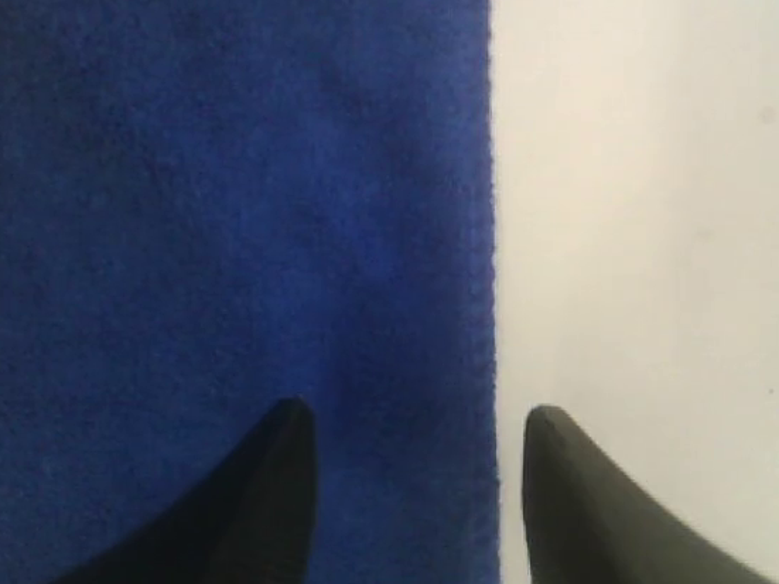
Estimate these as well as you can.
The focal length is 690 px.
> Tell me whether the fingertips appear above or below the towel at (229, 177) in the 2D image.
Below.
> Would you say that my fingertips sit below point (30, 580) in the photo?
No.
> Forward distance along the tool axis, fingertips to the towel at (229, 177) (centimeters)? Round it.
Roughly 2 centimeters.
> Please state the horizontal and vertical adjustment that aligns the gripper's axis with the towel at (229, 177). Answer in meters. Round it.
Left by 0.03 meters, then up by 0.04 meters.
